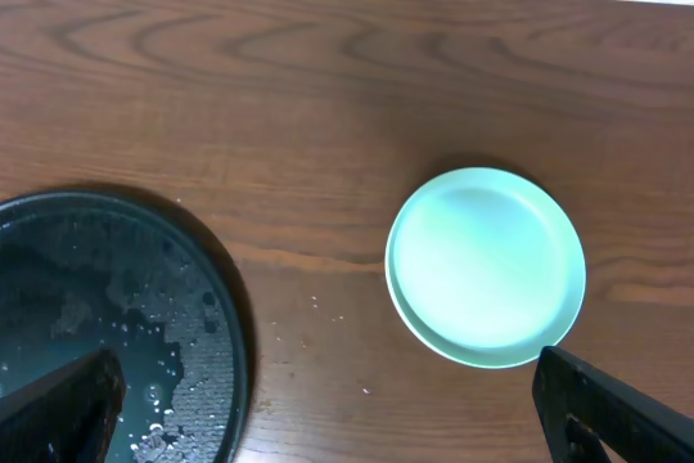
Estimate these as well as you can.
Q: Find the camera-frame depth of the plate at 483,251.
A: About 41.0 centimeters
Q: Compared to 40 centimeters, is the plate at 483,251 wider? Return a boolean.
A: False
